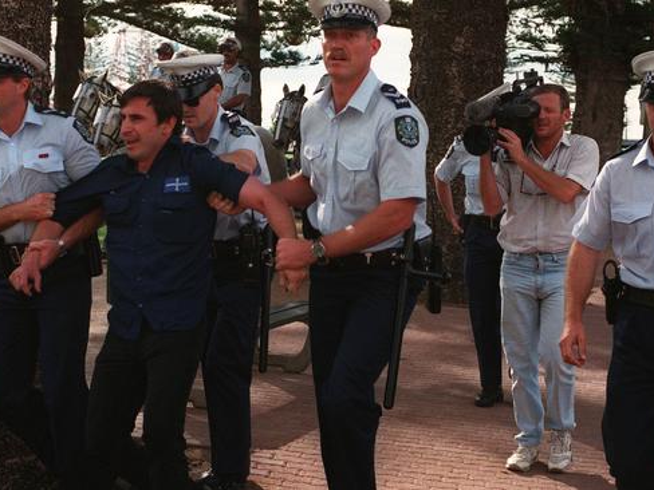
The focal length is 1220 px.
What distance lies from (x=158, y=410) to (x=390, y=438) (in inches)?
92.0

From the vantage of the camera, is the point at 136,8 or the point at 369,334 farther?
the point at 136,8

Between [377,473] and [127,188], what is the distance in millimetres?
2115

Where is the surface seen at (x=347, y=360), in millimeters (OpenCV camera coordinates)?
(78, 437, 4582)

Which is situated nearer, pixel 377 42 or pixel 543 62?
pixel 377 42

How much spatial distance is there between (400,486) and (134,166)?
2.08 metres

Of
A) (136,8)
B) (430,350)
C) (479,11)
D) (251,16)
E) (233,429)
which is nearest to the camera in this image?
(233,429)

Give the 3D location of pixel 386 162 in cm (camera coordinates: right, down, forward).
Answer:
(22, -31, 456)

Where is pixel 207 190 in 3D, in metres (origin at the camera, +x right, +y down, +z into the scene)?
(-0.48, -0.22, 4.85)

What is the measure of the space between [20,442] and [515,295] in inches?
105

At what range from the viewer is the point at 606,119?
72.8 feet

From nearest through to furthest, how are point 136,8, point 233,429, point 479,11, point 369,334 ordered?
point 369,334, point 233,429, point 479,11, point 136,8

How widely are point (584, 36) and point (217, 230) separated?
1759 cm

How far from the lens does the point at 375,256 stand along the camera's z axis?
15.4 feet

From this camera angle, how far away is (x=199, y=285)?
192 inches

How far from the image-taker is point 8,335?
520 centimetres

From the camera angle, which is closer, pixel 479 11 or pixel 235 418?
pixel 235 418

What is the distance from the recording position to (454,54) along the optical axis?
41.3 ft

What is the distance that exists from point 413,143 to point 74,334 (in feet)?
5.65

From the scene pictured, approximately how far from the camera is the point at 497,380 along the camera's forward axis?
25.9 feet

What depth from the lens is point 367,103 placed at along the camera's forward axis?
4.71m

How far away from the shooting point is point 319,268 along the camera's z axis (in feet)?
15.9

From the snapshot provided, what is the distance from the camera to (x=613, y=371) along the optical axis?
4.75 meters
